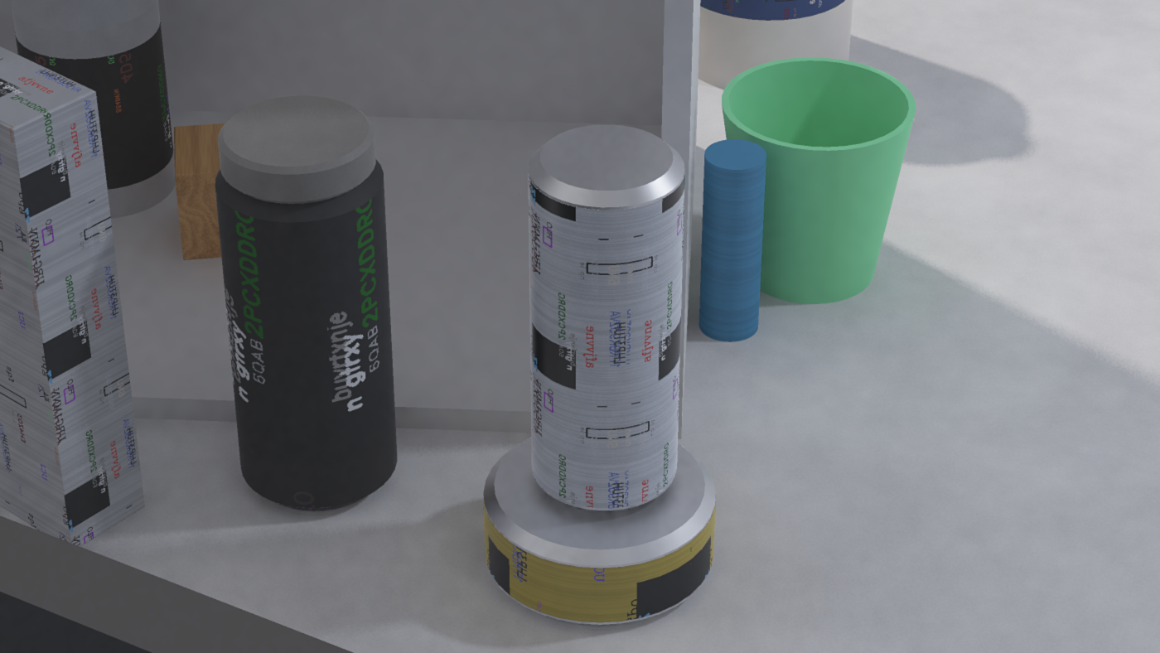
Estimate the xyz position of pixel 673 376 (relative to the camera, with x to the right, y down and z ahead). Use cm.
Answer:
(3.3, 1.8, 89.4)

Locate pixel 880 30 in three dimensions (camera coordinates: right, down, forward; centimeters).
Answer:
(15.4, -15.2, 130.7)

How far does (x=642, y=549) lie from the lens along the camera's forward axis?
898 mm

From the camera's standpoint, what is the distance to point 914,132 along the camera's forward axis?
3.995ft

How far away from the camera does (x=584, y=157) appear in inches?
33.77

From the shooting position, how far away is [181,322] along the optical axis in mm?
1061

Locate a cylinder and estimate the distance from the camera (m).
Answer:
(732, 239), 1.040 m

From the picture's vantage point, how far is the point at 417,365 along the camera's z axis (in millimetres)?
1034

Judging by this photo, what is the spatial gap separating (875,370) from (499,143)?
0.235 m

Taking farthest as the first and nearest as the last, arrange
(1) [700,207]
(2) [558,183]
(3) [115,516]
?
(1) [700,207], (3) [115,516], (2) [558,183]

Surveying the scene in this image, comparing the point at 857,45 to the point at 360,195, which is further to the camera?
the point at 857,45

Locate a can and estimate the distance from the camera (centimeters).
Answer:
(597, 548), 89.6 centimeters

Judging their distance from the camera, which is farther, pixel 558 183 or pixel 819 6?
pixel 819 6

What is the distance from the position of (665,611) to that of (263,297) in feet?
0.601

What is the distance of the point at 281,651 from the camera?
515 millimetres

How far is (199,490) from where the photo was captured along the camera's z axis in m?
0.982

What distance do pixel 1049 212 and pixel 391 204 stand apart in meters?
0.298

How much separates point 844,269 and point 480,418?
7.04 inches

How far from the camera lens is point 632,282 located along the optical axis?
85.6 centimetres
